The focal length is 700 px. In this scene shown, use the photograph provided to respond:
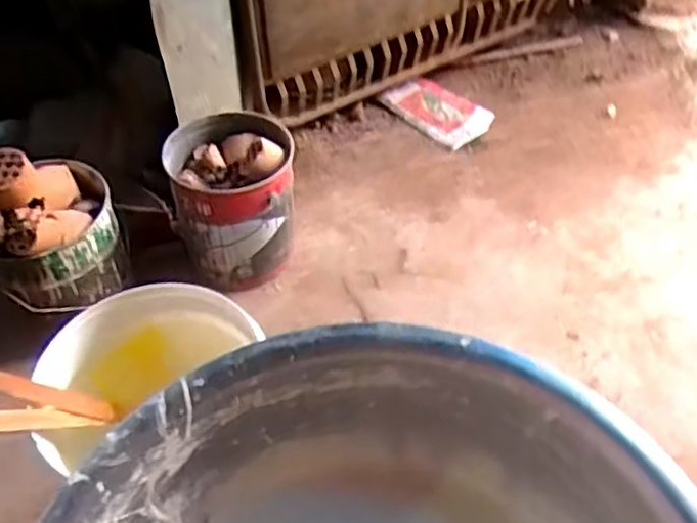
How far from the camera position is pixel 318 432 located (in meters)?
0.72

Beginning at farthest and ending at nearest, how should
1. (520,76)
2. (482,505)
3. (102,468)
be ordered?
(520,76), (482,505), (102,468)

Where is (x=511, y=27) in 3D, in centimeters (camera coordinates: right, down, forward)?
(52.6, -75.7, 226.6)

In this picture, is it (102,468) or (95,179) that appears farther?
(95,179)

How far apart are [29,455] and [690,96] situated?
6.928 feet

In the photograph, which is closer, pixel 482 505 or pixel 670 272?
pixel 482 505

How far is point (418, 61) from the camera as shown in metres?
2.15

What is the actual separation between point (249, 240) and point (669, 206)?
1153mm

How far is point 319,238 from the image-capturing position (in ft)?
6.27

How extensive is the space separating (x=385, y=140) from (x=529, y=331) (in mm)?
770

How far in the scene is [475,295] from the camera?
68.41 inches

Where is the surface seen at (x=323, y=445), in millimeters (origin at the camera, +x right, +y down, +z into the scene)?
(-26, 192, 730)

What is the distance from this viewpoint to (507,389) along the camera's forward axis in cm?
63.2

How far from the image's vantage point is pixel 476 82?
7.663 feet

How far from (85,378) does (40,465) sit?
781mm

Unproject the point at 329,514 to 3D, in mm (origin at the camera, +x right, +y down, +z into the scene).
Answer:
(-21, 274, 762)

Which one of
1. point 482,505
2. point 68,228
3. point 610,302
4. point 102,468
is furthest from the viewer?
point 610,302

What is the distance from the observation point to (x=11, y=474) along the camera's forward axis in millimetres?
1528

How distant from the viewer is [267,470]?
72.4cm

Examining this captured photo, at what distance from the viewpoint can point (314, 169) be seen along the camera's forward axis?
2140mm

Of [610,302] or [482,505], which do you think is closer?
[482,505]

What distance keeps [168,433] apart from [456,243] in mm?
1300

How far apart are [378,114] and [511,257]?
0.67 m
